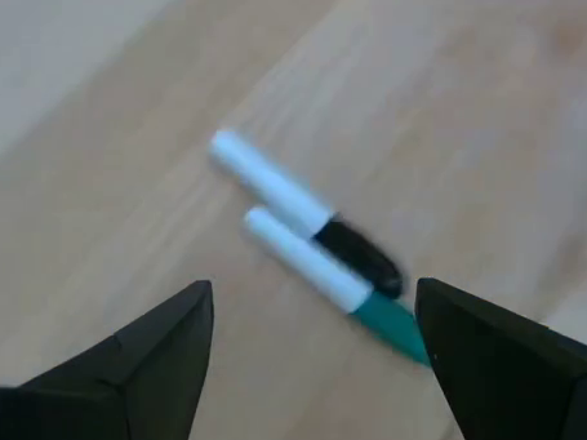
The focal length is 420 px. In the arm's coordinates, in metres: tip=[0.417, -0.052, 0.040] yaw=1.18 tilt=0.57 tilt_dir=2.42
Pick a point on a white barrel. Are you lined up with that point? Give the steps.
White barrel: at (327, 274)
Going straight down, the gripper lands at: (273, 295)
Offset right in the image ~ 0.018 m
Offset up in the image ~ 0.007 m
Image right, in the arm's axes = (cos(yaw), sin(yaw)) = (cos(1.18), sin(1.18)) = (0.381, 0.925)
Image up, in the arm's axes = (-sin(yaw), cos(yaw)) = (-0.925, 0.381)
Move = offset right * image right + offset up * image up = 0.018 * (0.381, 0.925) + 0.007 * (-0.925, 0.381) = (0.000, 0.019) m
New position = tip + move = (0.417, -0.052) + (0.000, 0.019) = (0.417, -0.033) m
Distance to move = sqrt(0.000**2 + 0.019**2) = 0.019 m
Lined up (within 0.02 m)? 0.019 < 0.02, so yes
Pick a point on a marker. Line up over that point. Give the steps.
Marker: at (312, 218)
Going straight down, the gripper lands at: (273, 295)
Offset right in the image ~ 0.013 m
Offset up in the image ~ 0.028 m
Image right, in the arm's axes = (cos(yaw), sin(yaw)) = (cos(1.18), sin(1.18)) = (0.381, 0.925)
Image up, in the arm's axes = (-sin(yaw), cos(yaw)) = (-0.925, 0.381)
Move = offset right * image right + offset up * image up = 0.013 * (0.381, 0.925) + 0.028 * (-0.925, 0.381) = (-0.021, 0.023) m
New position = tip + move = (0.417, -0.052) + (-0.021, 0.023) = (0.396, -0.029) m
Distance to move = sqrt((-0.021)**2 + 0.023**2) = 0.031 m
Lined up before moving (within 0.02 m)? 0.031 >= 0.02, so no
